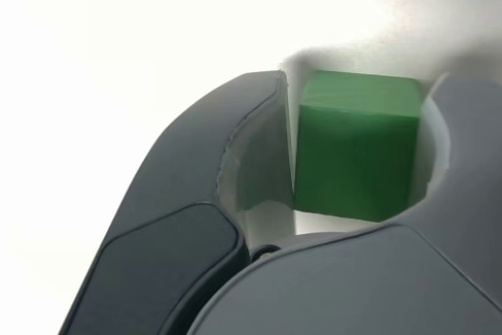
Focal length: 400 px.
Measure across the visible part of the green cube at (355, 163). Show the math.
Real size ≈ 5.1 cm
Edges: (351, 217), (363, 74)
Size in pixels = sqrt((363 - 351)^2 + (217 - 74)^2) = 144 px
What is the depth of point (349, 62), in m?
0.154
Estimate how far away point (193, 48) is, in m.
0.165
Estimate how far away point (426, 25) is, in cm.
14.3
